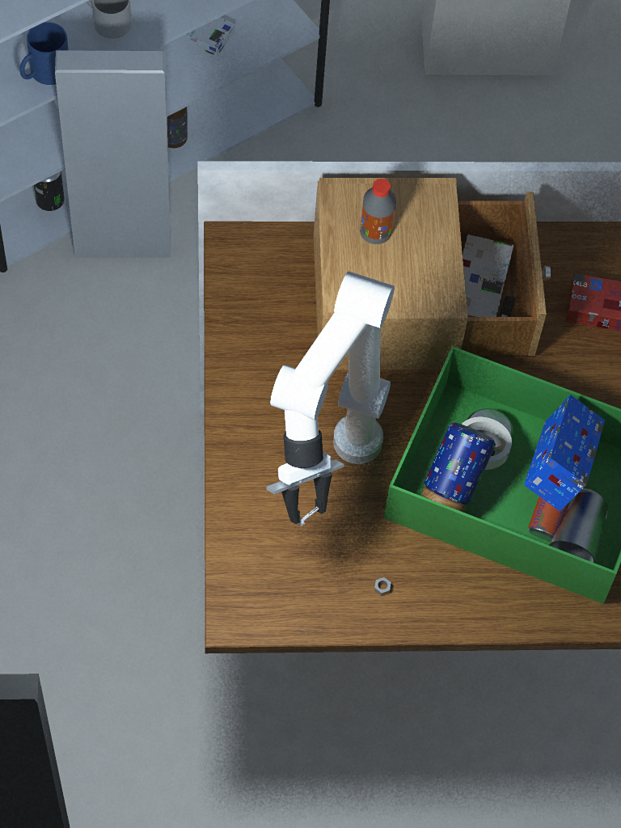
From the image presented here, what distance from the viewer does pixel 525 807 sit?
12.849 ft

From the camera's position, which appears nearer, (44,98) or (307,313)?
(307,313)

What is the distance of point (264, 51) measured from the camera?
450.5 cm

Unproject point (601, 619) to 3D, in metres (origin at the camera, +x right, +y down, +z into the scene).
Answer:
(0.490, 0.346, 3.307)

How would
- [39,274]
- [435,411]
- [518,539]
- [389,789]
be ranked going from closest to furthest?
[518,539] → [435,411] → [389,789] → [39,274]

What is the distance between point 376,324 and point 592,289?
82.2 centimetres

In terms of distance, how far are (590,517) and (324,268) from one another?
630 millimetres

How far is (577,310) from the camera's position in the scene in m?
3.562

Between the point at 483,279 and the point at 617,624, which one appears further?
the point at 483,279

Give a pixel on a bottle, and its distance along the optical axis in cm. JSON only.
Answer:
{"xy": [378, 213], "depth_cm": 337.3}

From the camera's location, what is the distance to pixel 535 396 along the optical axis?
3437 millimetres

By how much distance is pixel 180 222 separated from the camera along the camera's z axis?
4573mm

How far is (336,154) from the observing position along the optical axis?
468.9 cm

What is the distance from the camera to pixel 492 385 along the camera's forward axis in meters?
3.462

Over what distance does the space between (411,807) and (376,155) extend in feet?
5.266

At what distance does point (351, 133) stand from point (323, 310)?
1432 millimetres

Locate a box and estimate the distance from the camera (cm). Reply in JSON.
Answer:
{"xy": [564, 453], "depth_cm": 321.3}

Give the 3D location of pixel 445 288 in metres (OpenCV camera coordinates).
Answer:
(0.235, -0.218, 3.416)

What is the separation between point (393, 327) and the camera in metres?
3.407
